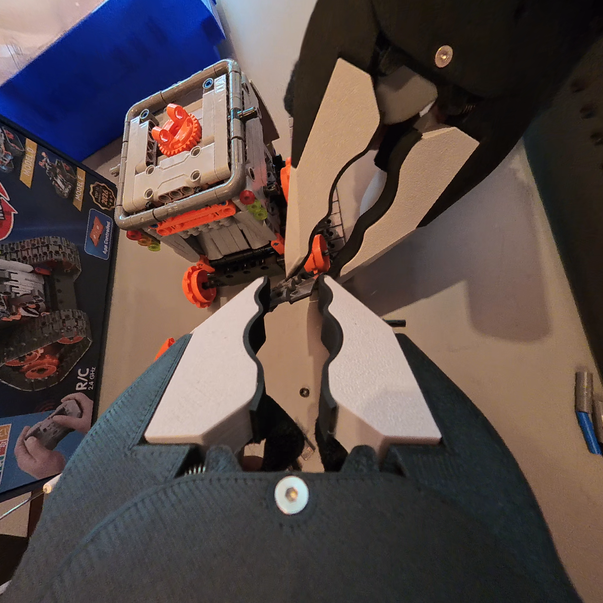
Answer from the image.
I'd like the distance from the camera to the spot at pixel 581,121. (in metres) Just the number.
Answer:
0.190
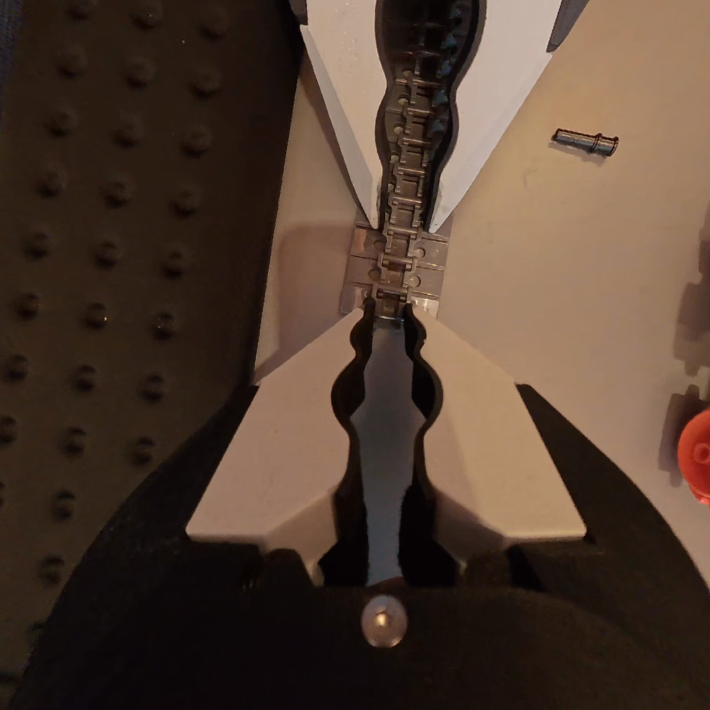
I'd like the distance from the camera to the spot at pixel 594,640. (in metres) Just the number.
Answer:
0.046
